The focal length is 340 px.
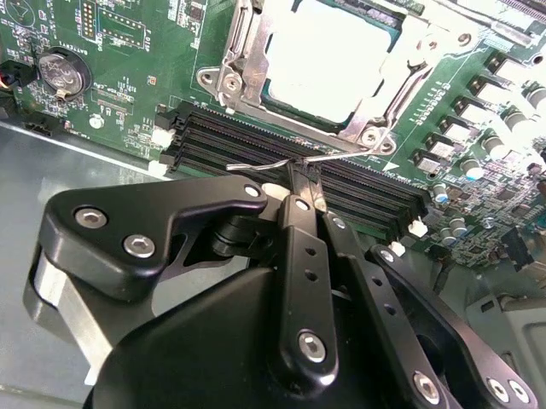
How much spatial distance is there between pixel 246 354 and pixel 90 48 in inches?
6.11

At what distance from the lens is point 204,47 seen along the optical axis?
14.7cm

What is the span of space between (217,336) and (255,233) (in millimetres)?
49

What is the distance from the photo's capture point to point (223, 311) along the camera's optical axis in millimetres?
72

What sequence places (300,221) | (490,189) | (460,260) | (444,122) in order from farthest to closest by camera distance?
(460,260)
(490,189)
(444,122)
(300,221)

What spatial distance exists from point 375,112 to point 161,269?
4.70 inches

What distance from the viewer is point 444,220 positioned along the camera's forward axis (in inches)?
7.91

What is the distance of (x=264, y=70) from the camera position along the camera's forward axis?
0.471 ft

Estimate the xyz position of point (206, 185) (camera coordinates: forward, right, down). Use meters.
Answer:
(0.104, -0.020, -0.005)

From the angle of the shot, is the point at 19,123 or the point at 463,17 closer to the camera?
the point at 463,17

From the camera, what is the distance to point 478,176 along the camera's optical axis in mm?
167

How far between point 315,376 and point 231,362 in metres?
0.015

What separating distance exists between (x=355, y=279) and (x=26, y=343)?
0.120 meters

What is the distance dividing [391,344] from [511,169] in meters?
0.146

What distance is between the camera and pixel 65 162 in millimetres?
180

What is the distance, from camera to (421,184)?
18.5 cm

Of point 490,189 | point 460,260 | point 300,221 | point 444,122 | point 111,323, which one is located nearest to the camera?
point 111,323

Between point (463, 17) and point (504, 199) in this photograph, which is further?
point (504, 199)

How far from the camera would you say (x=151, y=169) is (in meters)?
0.176

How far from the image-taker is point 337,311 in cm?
8.8

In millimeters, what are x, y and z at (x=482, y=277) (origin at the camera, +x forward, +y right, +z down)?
(227, 143, 51)

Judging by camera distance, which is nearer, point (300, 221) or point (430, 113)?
point (300, 221)

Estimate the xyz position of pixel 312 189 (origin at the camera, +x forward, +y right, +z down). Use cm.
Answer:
(14.3, 1.7, -0.6)
